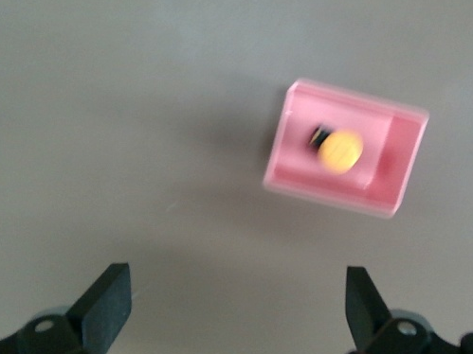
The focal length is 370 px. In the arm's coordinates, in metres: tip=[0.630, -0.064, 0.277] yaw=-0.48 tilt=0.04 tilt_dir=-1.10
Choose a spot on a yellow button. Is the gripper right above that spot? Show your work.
Yellow button: at (340, 150)
Spot straight below the gripper: (246, 159)
Gap right in the picture ≈ 0.094 m
Gap up in the picture ≈ 0.023 m
Picture right, in the arm's axes = (cos(yaw), sin(yaw)) = (cos(-0.48), sin(-0.48)) = (0.887, -0.462)
Picture up, in the arm's axes = (-sin(yaw), cos(yaw)) = (0.462, 0.887)
Move = gap right × picture right + gap up × picture up = 0.094 × (0.887, -0.462) + 0.023 × (0.462, 0.887) = (0.094, -0.023) m
New position = tip + move = (0.630, -0.064) + (0.094, -0.023) = (0.724, -0.087) m
Distance to move = √(0.094² + (-0.023)²) = 0.097 m
Lined up (within 0.02 m)? 0.097 ≥ 0.02, so no
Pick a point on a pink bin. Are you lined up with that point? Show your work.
Pink bin: at (391, 128)
Spot straight below the gripper: (246, 159)
Gap right in the picture ≈ 0.169 m
Gap up in the picture ≈ 0.036 m
Picture right, in the arm's axes = (cos(yaw), sin(yaw)) = (cos(-0.48), sin(-0.48)) = (0.887, -0.462)
Picture up, in the arm's axes = (-sin(yaw), cos(yaw)) = (0.462, 0.887)
Move = gap right × picture right + gap up × picture up = 0.169 × (0.887, -0.462) + 0.036 × (0.462, 0.887) = (0.167, -0.046) m
New position = tip + move = (0.630, -0.064) + (0.167, -0.046) = (0.797, -0.110) m
Distance to move = √(0.167² + (-0.046)²) = 0.173 m
Lined up (within 0.02 m)? 0.173 ≥ 0.02, so no
